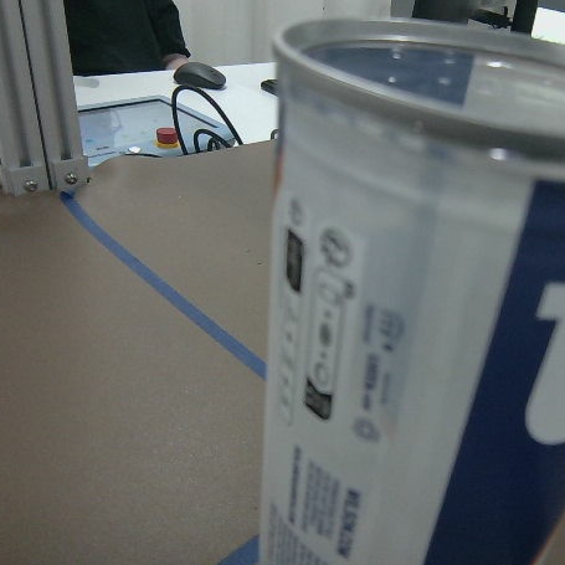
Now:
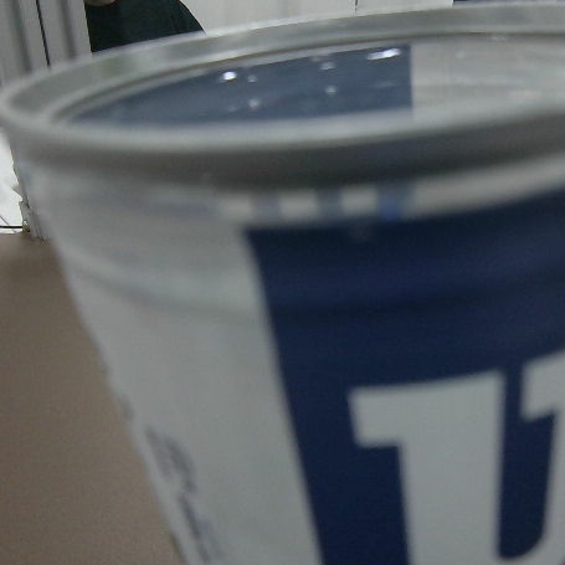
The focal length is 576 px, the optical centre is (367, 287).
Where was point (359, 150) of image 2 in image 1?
moved
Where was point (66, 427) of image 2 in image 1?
[46, 362]
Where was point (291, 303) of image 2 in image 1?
moved
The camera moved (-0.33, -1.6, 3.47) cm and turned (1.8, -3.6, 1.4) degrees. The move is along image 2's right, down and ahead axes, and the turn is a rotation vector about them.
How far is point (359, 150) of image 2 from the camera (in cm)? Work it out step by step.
Match in image 1: it moved, so can't triangulate
Estimated depth ≈ 10.8 cm
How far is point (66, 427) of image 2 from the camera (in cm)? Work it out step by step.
Match in image 1: (46, 362)
Lens distortion: small
Corrected for the turn = (46, 362) rotated by (-1.8, 3.6, -1.4) degrees = (93, 385)
Disparity in y = 385 - 427 = -42 px
Pixels from centre = 385 - 287 = 98 px
Depth = (focal length * move down - pixels from centre * move ahead) / disparity = (576 * (-1.6) - 98 * 3.47) / (-42) = (-921.6 - 340.06) / (-42) = -1261.66 / (-42) = 30.0 cm
